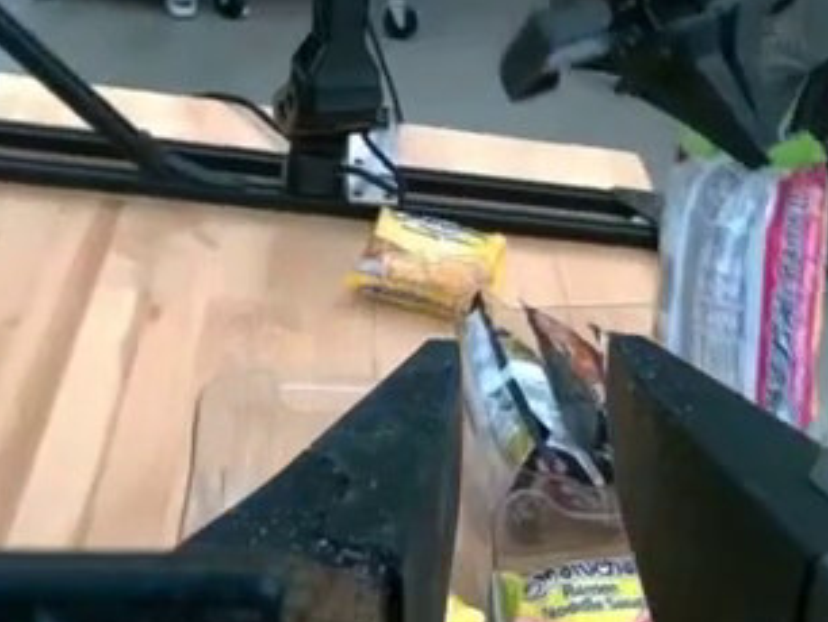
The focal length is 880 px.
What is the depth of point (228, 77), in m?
2.60
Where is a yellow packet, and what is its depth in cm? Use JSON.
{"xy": [431, 260], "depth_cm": 78.9}
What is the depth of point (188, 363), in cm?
68.5
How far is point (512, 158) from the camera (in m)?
1.00
